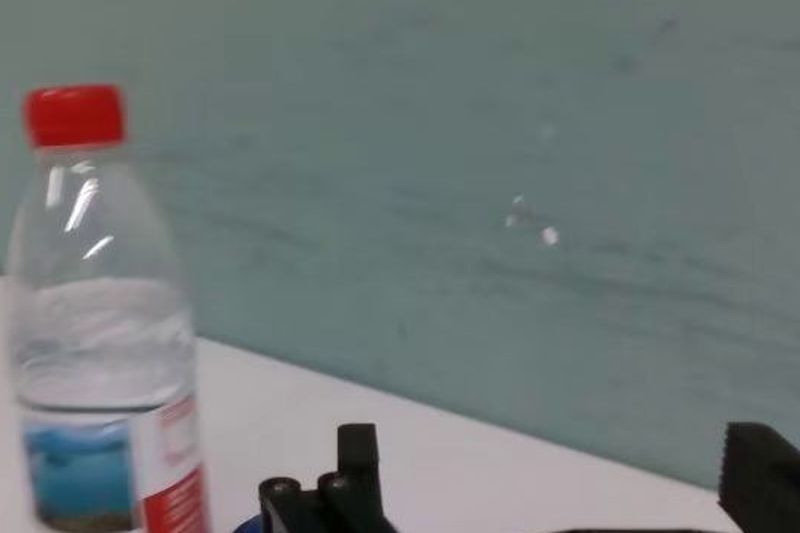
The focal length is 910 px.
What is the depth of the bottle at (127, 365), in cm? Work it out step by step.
Physical size ~ 6.2 cm
Opposite edges: (11, 376), (195, 359)
Size in pixels = sqrt((195 - 11)**2 + (376 - 359)**2) = 185 px
Distance from the camera = focal length * physical size / size in pixels = 910 * 6.2 / 185 = 30.5 cm
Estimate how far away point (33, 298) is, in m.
0.30
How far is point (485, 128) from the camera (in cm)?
51.7
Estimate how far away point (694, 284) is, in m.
0.46
